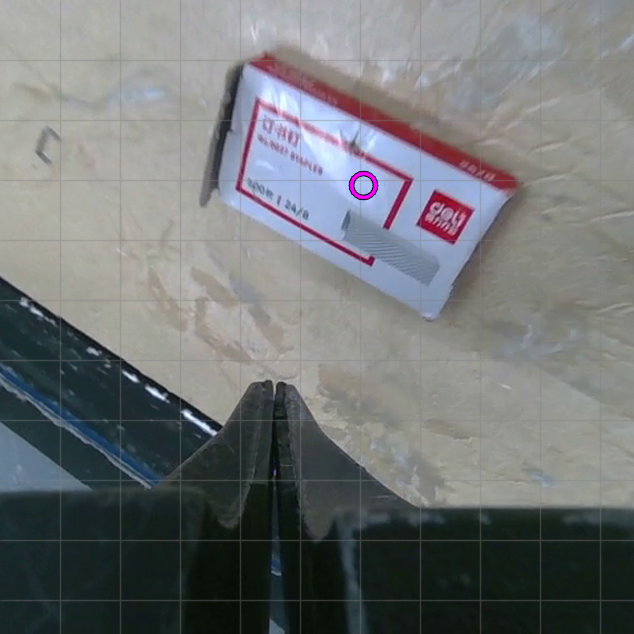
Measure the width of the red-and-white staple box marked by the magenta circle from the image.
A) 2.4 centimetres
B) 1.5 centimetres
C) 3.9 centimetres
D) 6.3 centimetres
C
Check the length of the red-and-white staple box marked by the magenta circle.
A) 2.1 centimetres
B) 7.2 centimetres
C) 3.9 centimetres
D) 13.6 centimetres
B
